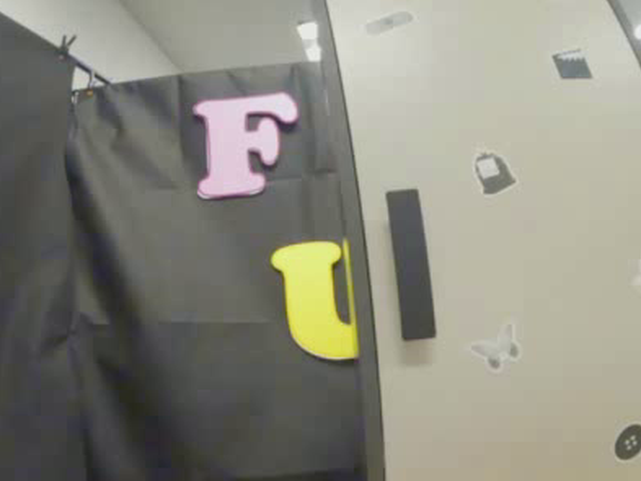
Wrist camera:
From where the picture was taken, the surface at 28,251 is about 43.0 in away.
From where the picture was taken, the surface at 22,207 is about 43.6 in away.
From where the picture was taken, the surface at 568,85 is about 22.4 in away.
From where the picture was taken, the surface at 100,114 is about 56.3 in away.
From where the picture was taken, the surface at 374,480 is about 18.6 in away.
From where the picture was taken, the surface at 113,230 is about 50.1 in away.
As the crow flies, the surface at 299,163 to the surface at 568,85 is 37.0 in.
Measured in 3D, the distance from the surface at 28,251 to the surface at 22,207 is 5.0 in.
